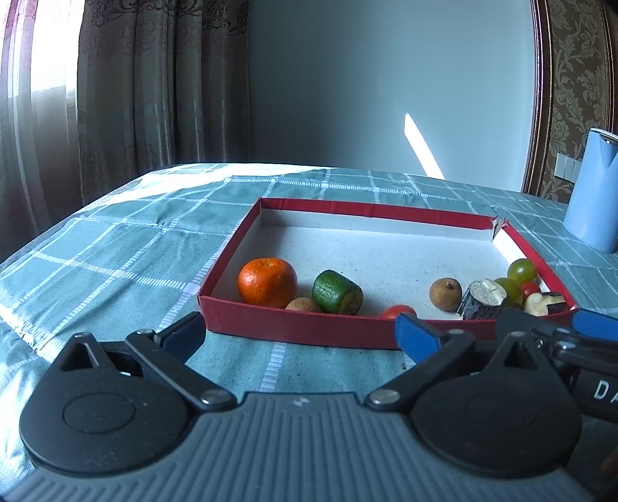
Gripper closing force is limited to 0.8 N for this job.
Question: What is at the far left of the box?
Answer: It is an orange citrus fruit.

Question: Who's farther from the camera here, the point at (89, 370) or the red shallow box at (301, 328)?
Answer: the red shallow box at (301, 328)

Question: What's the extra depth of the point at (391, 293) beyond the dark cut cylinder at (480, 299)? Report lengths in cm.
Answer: 5.4 centimeters

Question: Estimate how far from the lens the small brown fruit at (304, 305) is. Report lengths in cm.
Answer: 18.6 centimeters

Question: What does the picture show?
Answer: A black gripper faces a shallow red-rimmed box of small fruits and vegetable pieces on a blue-green checked tablecloth.

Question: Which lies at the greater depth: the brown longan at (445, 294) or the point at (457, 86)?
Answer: the point at (457, 86)

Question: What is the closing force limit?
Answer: 0.8 N

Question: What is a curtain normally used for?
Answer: Covering a window

